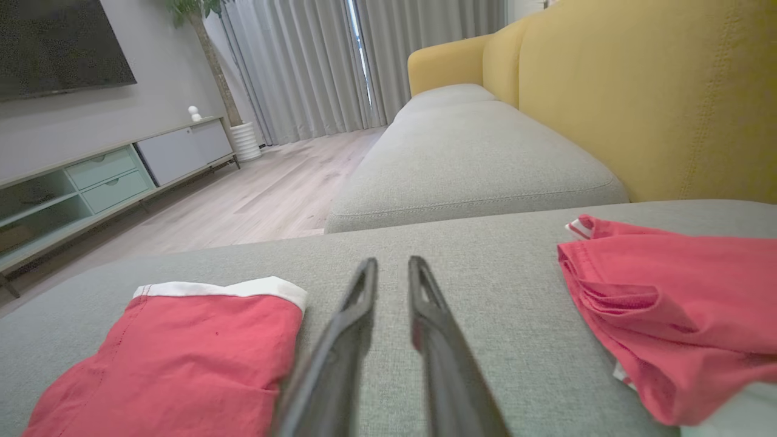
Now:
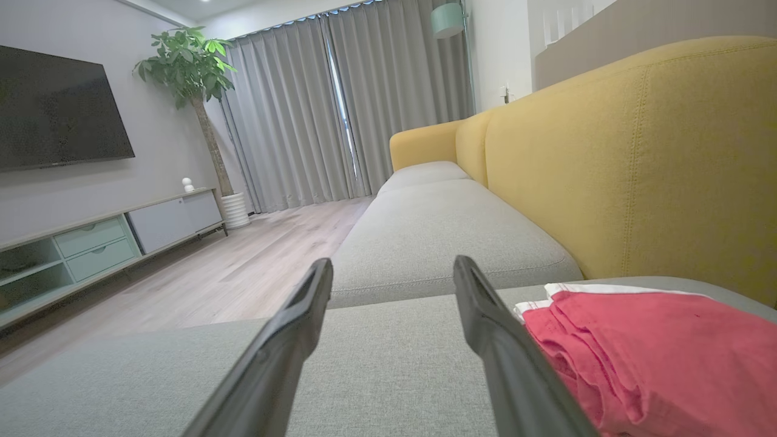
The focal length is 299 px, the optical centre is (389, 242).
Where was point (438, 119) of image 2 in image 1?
[463, 33]
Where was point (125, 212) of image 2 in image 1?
[133, 143]
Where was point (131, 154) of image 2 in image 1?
[132, 80]
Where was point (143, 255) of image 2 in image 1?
[157, 187]
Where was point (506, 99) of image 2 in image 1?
[545, 4]
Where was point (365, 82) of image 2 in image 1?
out of view
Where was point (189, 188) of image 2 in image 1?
[196, 117]
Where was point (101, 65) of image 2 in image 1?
out of view
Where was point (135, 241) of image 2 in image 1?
[147, 173]
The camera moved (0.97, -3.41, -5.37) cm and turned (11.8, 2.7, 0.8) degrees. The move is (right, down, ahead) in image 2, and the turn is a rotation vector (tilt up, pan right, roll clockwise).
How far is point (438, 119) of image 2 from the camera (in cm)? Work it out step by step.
Same point in image 1: (463, 33)
Lens distortion: small
Corrected for the turn = (463, 33) rotated by (-11.8, -2.7, -0.8) degrees = (439, 115)
Shift in y = 115 − 119 = -4 px, too small to triangulate
Estimated depth ≈ 339.3 cm
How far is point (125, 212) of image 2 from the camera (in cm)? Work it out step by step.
Same point in image 1: (133, 143)
Lens distortion: small
Corrected for the turn = (133, 143) rotated by (-11.8, -2.7, -0.8) degrees = (119, 209)
Shift in x = 119 − 125 = -6 px, too small to triangulate
Estimated depth ≈ 193.6 cm
